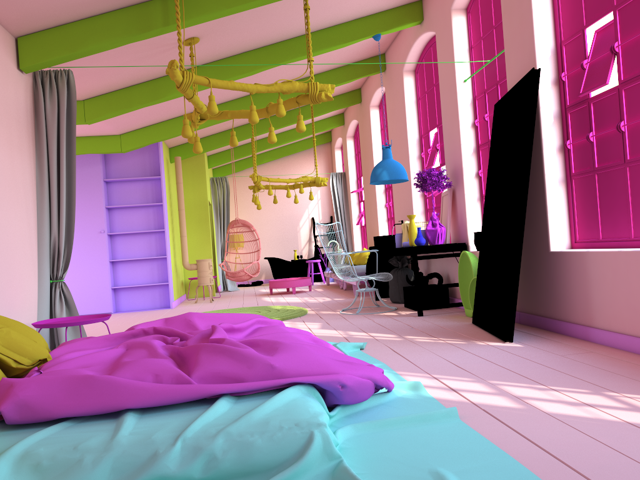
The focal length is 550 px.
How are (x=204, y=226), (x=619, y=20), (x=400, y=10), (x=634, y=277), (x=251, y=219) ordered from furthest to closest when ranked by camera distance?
(x=251, y=219), (x=204, y=226), (x=400, y=10), (x=619, y=20), (x=634, y=277)

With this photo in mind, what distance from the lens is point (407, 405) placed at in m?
2.97

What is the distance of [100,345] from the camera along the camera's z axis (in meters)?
3.32

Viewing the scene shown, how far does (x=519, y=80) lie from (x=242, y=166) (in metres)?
11.1

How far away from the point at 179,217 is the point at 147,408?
8.39m

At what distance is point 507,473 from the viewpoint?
2037 millimetres

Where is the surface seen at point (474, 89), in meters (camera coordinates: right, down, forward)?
(1.83, -1.86, 6.56)

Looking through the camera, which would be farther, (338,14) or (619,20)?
(338,14)

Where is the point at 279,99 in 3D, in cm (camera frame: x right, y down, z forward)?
(-39, -141, 534)

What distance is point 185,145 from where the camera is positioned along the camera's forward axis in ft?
36.2

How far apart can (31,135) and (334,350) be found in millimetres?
3765

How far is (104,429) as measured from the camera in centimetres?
222

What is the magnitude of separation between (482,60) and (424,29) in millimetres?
1511

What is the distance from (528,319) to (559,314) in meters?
0.50

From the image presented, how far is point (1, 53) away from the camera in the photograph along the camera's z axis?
4595mm

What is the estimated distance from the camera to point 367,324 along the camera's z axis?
6.14m

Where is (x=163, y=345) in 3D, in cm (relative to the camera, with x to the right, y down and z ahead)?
(-89, 56, 315)

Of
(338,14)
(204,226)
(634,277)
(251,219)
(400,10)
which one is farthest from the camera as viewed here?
(251,219)

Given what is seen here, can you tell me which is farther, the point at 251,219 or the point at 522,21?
the point at 251,219

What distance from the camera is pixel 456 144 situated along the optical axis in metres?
6.69

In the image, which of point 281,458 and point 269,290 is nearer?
point 281,458

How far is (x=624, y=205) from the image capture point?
13.6 ft

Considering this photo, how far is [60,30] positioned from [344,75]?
532 cm
